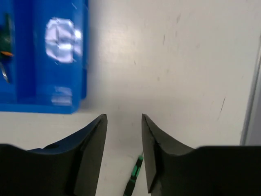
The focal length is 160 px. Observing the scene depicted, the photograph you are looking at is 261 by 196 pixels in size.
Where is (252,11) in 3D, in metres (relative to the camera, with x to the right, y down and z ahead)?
(0.220, -0.162, 0.287)

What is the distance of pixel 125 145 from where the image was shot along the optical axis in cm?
31.1

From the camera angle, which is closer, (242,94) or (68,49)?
(68,49)

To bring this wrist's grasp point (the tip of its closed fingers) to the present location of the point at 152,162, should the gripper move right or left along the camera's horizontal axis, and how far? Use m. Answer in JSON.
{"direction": "right", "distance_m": 0.017}

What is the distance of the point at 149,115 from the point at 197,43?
15.8 centimetres

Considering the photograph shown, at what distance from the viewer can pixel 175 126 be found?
0.313 metres

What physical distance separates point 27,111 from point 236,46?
361 millimetres

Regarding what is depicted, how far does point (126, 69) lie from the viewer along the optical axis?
11.20 inches

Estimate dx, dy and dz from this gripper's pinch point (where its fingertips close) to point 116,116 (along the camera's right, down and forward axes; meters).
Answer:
(-0.020, 0.013, 0.149)

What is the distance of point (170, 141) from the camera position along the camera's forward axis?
0.277 ft

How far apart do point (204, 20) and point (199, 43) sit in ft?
0.133

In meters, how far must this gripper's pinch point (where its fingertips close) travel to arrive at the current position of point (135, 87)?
0.148

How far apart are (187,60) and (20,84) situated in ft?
0.902

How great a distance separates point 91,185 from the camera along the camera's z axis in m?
0.091

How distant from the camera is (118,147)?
1.018ft

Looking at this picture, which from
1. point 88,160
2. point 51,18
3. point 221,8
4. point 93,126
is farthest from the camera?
point 221,8

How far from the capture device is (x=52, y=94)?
0.902 ft

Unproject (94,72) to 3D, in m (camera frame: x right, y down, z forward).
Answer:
(-0.064, -0.049, 0.280)

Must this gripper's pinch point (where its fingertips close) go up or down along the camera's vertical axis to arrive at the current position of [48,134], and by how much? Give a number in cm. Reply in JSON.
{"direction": "down", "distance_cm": 4.6}

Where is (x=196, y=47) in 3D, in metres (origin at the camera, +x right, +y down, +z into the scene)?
(0.119, -0.097, 0.289)

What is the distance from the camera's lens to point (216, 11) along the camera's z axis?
280mm

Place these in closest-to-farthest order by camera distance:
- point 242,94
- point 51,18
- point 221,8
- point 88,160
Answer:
1. point 88,160
2. point 51,18
3. point 221,8
4. point 242,94

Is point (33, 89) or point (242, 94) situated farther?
point (242, 94)

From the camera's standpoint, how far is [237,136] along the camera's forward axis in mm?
330

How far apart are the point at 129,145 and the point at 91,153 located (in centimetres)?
23.1

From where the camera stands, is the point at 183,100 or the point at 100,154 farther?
the point at 183,100

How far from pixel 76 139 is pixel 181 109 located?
255 mm
